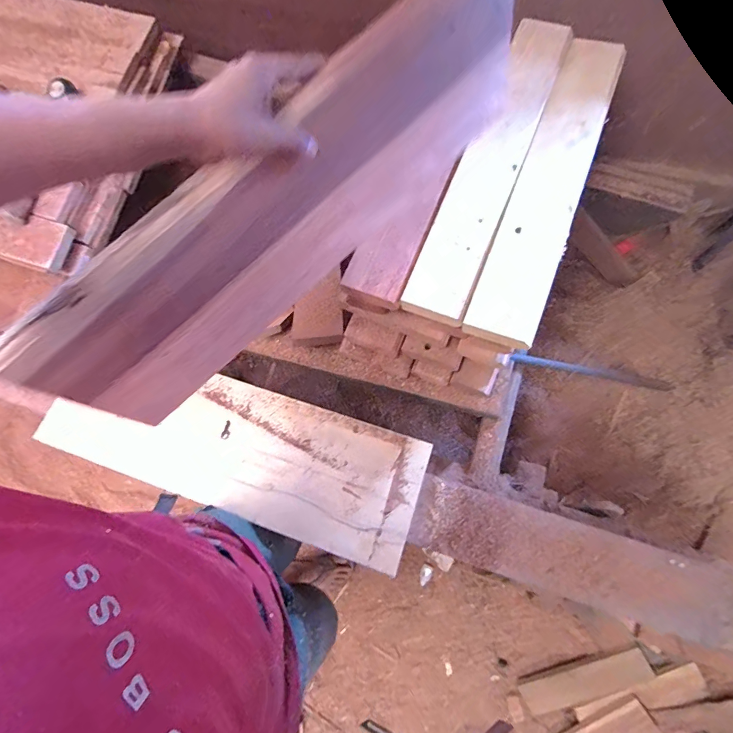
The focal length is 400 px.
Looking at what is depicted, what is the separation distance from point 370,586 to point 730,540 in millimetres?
1086

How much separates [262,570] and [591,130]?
953mm

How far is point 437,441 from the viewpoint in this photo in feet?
3.905

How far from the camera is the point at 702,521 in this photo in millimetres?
1110

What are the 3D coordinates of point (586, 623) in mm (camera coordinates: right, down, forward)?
(705, 825, 1269)

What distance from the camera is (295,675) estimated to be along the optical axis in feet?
1.700

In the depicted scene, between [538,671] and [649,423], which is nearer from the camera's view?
[649,423]

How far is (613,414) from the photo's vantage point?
41.31 inches

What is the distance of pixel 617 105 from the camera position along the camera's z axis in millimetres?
1122

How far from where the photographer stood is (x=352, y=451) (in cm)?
70.3

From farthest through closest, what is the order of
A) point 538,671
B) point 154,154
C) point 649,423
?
1. point 538,671
2. point 649,423
3. point 154,154

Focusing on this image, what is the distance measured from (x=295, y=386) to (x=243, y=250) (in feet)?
2.613

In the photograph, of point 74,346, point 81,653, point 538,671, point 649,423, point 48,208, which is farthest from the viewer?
point 538,671

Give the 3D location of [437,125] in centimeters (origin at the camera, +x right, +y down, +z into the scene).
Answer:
(9.4, -31.9, 52.2)

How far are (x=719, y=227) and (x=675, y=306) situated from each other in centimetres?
28.6

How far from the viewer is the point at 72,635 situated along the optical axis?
0.593ft

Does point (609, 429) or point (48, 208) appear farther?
point (609, 429)

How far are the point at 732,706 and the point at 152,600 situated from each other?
1.853 metres

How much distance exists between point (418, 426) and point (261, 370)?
0.503m

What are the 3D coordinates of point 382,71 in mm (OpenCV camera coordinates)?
(17, -316, 423)

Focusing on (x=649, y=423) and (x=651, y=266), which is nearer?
(x=649, y=423)

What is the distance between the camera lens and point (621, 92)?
43.28 inches

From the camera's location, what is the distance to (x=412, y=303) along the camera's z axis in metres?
0.672
